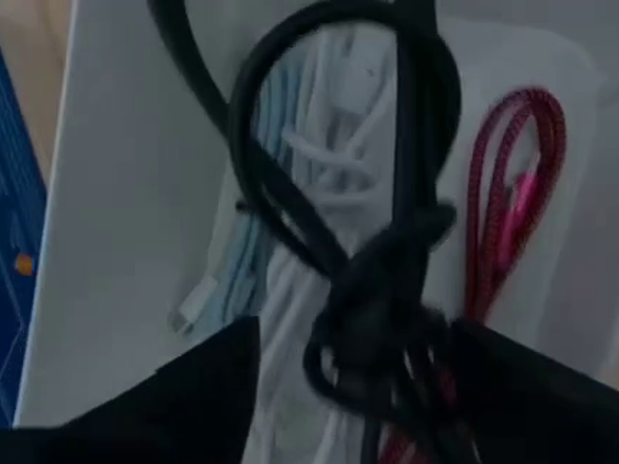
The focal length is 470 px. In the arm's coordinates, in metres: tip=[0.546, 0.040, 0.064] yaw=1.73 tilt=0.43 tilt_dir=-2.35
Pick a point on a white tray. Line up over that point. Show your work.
White tray: at (134, 216)
Spot straight below the gripper: (365, 344)
Offset right in the picture: about -0.073 m
Offset up in the picture: about 0.033 m
Picture right, in the arm's axes = (cos(yaw), sin(yaw)) = (cos(1.73), sin(1.73)) = (-0.159, 0.987)
Picture up, in the arm's axes = (-sin(yaw), cos(yaw)) = (-0.987, -0.159)
Move = offset right * picture right + offset up * picture up = -0.073 * (-0.159, 0.987) + 0.033 * (-0.987, -0.159) = (-0.021, -0.077) m
Target = tip + move = (0.546, 0.040) + (-0.021, -0.077) = (0.525, -0.037) m
Length of the move = sqrt((-0.021)^2 + (-0.077)^2) = 0.080 m
Lined up to begin with (within 0.02 m)? 0.080 >= 0.02, so no
